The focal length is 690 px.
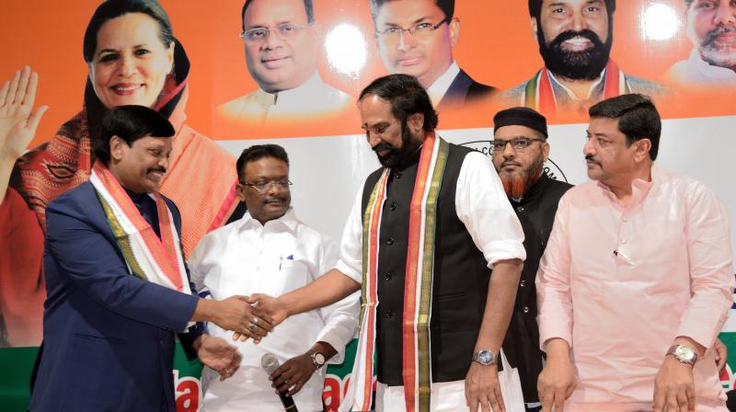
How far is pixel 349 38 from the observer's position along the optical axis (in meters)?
4.02

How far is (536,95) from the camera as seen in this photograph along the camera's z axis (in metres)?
3.89

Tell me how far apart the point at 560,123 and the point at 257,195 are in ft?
5.70

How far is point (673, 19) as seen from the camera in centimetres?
385

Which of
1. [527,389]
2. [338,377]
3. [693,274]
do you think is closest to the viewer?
[693,274]

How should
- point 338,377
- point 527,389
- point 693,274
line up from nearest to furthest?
point 693,274
point 527,389
point 338,377

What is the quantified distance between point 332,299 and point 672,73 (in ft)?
7.71

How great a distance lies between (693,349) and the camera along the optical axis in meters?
2.20

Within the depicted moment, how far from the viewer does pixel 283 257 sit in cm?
342

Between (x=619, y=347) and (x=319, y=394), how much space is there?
1.53m

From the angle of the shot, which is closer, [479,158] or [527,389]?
[479,158]

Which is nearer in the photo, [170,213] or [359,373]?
[359,373]

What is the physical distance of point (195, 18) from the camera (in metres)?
4.12

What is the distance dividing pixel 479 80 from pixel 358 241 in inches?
59.9

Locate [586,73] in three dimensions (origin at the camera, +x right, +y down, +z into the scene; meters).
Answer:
(1.23, -0.75, 3.88)

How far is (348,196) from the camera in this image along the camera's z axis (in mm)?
3965

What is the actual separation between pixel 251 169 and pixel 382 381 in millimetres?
1466

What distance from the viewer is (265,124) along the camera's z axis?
4.02 meters

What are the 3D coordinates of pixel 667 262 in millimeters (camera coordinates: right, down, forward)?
(1026, 194, 2361)

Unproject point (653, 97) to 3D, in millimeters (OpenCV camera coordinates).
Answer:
(1584, -600, 3822)

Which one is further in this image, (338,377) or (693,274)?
(338,377)

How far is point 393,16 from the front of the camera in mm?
3990

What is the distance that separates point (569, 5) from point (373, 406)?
2499mm
